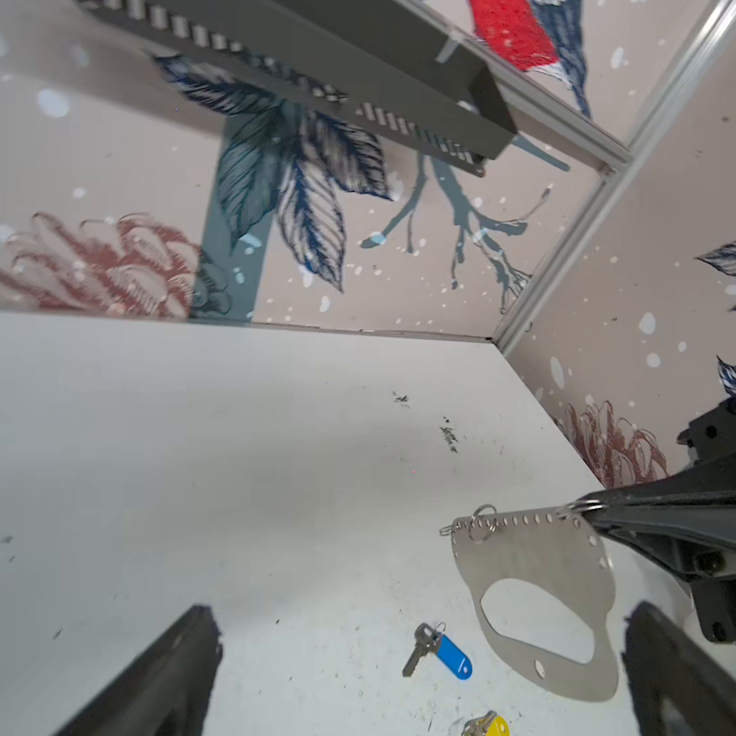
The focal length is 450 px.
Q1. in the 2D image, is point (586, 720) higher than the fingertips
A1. no

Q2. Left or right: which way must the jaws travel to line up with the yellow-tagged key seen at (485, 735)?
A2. right

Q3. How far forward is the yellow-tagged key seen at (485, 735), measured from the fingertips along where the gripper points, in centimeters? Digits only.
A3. 16.1

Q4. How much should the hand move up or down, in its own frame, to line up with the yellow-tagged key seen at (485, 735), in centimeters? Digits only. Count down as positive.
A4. 37.3

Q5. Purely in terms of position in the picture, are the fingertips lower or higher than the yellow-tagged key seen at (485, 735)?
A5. higher

